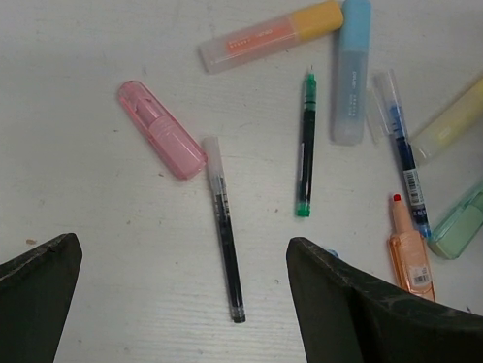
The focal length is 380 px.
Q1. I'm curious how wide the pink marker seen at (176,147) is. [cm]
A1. Somewhere near 2.5 cm.

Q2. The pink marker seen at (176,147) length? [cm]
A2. close to 8.5 cm

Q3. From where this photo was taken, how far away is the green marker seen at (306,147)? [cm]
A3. Its depth is about 30.1 cm.

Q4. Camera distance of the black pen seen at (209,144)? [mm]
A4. It's 293 mm away.

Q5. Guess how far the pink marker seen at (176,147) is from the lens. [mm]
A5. Maybe 279 mm.

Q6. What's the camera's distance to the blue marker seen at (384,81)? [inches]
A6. Close to 12.6 in.

